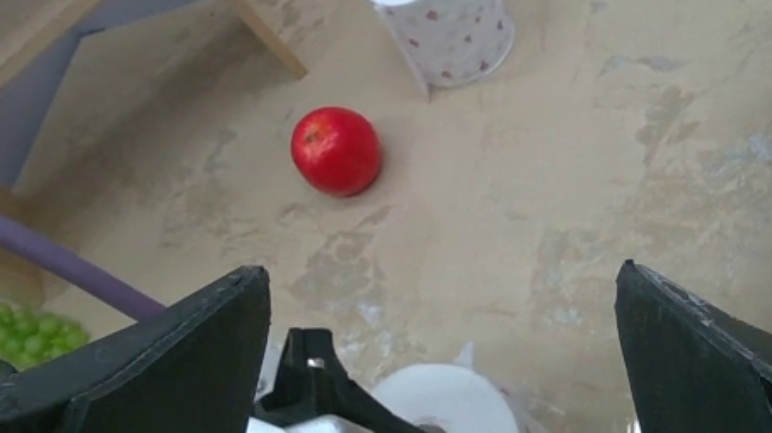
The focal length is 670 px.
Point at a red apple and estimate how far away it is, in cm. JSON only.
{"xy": [336, 142], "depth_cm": 57.2}
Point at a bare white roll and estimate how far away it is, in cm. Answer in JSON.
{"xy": [442, 9], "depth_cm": 55.5}
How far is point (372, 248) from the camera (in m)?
0.59
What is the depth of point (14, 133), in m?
0.89
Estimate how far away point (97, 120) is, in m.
0.86
